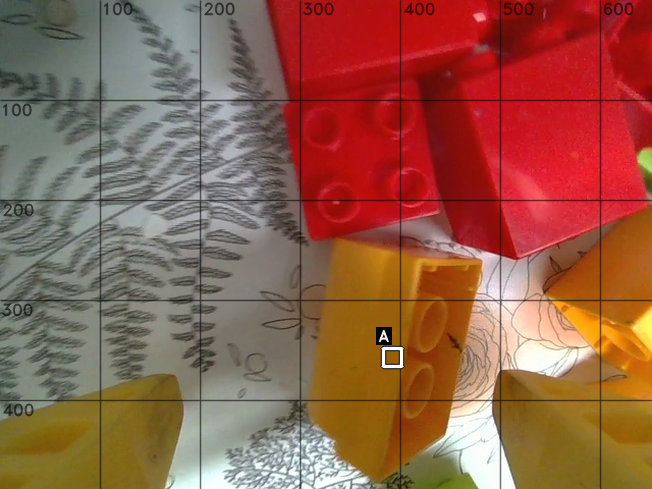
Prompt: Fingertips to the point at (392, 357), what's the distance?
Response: Roughly 2.0 centimeters.

